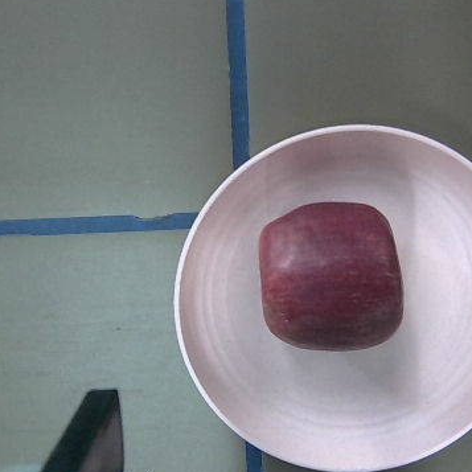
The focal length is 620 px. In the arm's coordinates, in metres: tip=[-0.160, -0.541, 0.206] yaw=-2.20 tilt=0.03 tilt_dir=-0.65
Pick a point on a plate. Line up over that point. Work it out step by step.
Plate: pixel (374, 409)
Where the gripper would land: (291, 291)
Error right in the image ≈ 0.051 m
Error up in the image ≈ -0.090 m
Image right, in the arm's axes = (cos(yaw), sin(yaw)) = (cos(-2.20), sin(-2.20)) = (-0.589, -0.808)
Image up, in the arm's axes = (-sin(yaw), cos(yaw)) = (0.808, -0.589)
Move = error right × image right + error up × image up = 0.051 × (-0.589, -0.808) + (-0.090) × (0.808, -0.589) = (-0.103, 0.012) m
Target = tip + move = (-0.160, -0.541) + (-0.103, 0.012) = (-0.263, -0.529) m
Length of the move = √((-0.103)² + 0.012²) = 0.104 m
Already lined up (within 0.02 m)? 0.104 ≥ 0.02, so no
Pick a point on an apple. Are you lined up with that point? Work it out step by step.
Apple: pixel (327, 254)
Where the gripper would land: (291, 291)
Error right in the image ≈ 0.016 m
Error up in the image ≈ 0.017 m
Image right, in the arm's axes = (cos(yaw), sin(yaw)) = (cos(-2.20), sin(-2.20)) = (-0.589, -0.808)
Image up, in the arm's axes = (-sin(yaw), cos(yaw)) = (0.808, -0.589)
Move = error right × image right + error up × image up = 0.016 × (-0.589, -0.808) + 0.017 × (0.808, -0.589) = (0.004, -0.023) m
Target = tip + move = (-0.160, -0.541) + (0.004, -0.023) = (-0.156, -0.564) m
Length of the move = √(0.004² + (-0.023)²) = 0.023 m
Lined up (within 0.02 m)? 0.023 ≥ 0.02, so no
